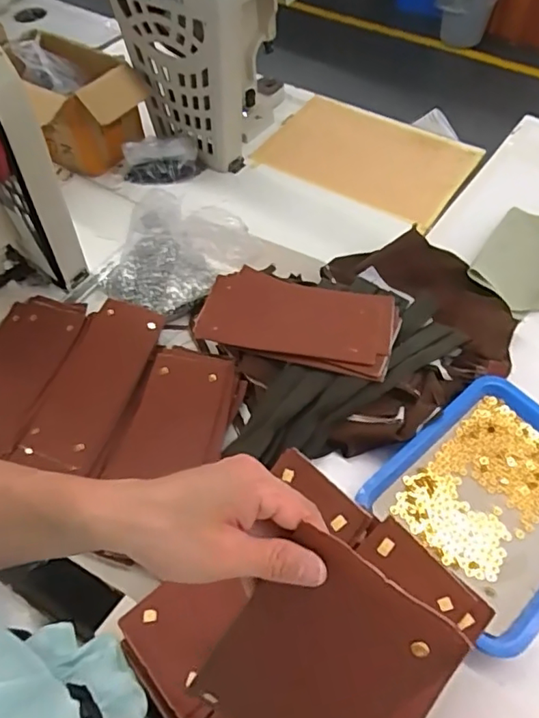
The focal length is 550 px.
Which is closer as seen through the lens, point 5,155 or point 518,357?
point 5,155

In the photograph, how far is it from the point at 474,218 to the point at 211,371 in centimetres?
53.6

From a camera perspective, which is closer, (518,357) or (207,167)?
(518,357)

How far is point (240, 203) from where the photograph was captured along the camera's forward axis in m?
0.998

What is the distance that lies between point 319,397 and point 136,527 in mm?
428

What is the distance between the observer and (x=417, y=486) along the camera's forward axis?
0.701 meters

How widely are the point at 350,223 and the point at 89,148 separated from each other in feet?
1.702

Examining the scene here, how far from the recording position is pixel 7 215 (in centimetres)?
79.1

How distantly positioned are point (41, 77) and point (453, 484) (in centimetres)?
94.9

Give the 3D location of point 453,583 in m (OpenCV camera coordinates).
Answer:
(0.180, 0.216, 0.563)

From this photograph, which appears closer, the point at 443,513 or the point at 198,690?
the point at 198,690

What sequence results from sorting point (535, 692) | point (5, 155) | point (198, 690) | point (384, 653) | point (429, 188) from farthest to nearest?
point (429, 188) > point (5, 155) > point (535, 692) > point (198, 690) > point (384, 653)

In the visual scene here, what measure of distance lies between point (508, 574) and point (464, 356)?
0.278 m

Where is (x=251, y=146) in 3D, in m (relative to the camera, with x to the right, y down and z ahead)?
(-0.038, -0.441, 1.093)

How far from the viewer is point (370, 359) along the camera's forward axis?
2.413 ft

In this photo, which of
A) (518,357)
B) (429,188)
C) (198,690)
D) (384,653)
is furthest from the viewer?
(429,188)

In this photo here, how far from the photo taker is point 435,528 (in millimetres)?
678

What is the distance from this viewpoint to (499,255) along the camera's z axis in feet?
2.811

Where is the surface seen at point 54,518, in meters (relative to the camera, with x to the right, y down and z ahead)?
(-0.134, 0.098, 0.351)

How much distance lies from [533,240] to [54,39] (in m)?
0.938

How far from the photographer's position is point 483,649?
0.595m

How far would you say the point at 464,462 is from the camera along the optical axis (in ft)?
2.342

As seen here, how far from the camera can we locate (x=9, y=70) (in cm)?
62.4
